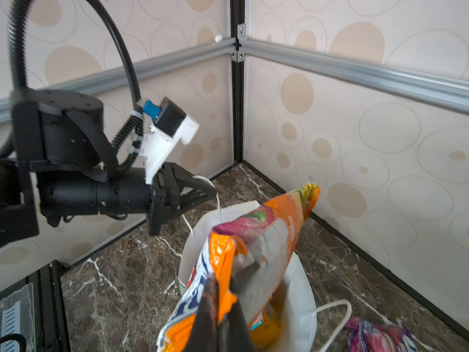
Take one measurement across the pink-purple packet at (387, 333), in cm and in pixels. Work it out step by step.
True span ≈ 13.1 cm
Opposite edges: (349, 333), (411, 333)
Span in pixels = 411 - 349 = 62 px
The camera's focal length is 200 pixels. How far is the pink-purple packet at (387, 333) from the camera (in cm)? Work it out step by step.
Depth = focal length * true span / span in pixels = 200 * 13.1 / 62 = 42.3 cm
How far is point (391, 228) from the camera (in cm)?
49.5
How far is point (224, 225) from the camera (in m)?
0.098
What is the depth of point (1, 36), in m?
0.332
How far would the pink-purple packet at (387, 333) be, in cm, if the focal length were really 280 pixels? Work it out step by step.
Depth = focal length * true span / span in pixels = 280 * 13.1 / 62 = 59.2 cm
